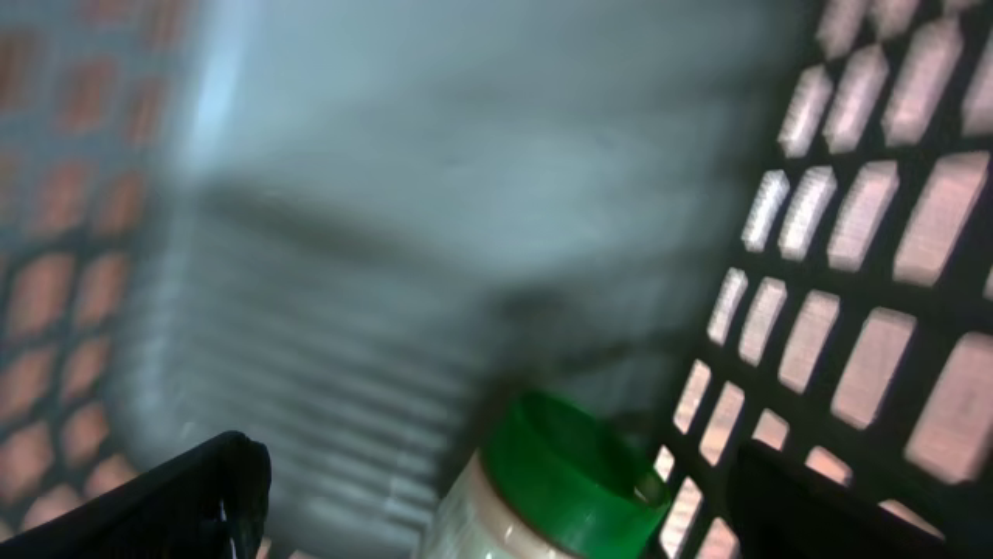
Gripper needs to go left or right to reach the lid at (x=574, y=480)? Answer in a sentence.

Compared with the jaws, the lid at (x=574, y=480) is off to the right.

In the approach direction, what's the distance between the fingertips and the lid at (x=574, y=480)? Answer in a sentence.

Moving straight along its axis, the tool tip reaches the level of the lid at (x=574, y=480) after 40 millimetres.

